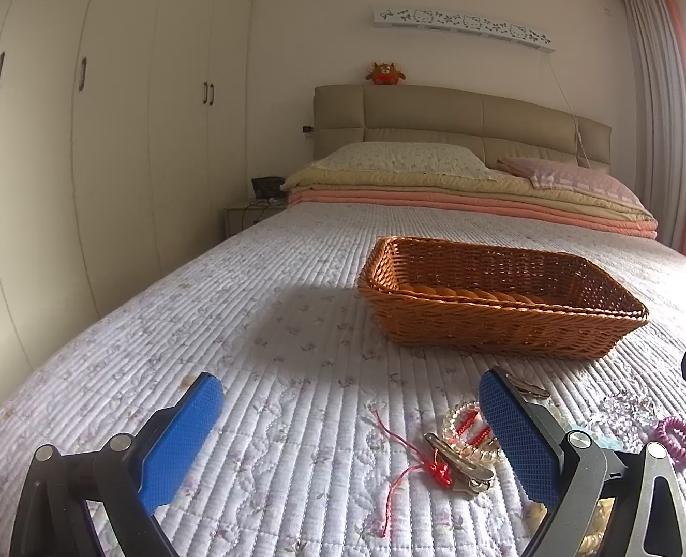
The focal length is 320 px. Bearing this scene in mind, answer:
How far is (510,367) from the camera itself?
9.58 inches

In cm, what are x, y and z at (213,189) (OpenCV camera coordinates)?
(-72.2, -49.9, 162.3)

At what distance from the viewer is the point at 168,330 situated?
302 millimetres

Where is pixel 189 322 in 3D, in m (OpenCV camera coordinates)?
(-0.170, 0.048, 0.321)

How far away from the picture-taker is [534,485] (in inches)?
2.30

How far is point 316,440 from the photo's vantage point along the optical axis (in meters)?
0.184

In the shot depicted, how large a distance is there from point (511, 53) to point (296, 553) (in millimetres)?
2299

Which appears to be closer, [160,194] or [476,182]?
[476,182]

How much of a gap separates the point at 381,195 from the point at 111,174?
1036 millimetres

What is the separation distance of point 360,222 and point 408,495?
2.426 ft

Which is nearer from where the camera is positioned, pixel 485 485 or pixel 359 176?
pixel 485 485

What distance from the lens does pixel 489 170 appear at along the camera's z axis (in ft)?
3.709

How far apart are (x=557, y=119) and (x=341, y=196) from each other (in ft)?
4.790

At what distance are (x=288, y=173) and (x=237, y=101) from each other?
23.40 inches

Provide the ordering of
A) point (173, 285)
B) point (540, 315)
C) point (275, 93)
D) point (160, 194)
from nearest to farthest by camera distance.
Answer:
point (540, 315) < point (173, 285) < point (160, 194) < point (275, 93)

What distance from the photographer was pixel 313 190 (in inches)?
47.12

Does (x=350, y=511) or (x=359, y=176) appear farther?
(x=359, y=176)

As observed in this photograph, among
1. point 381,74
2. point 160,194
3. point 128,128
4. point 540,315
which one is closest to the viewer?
point 540,315

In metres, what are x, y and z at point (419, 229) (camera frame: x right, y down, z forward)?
(0.189, -0.121, 0.770)

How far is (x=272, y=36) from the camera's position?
1624mm

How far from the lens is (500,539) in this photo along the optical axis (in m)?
0.107

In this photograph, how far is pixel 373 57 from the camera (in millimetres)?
1602

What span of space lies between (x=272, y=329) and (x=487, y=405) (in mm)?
244
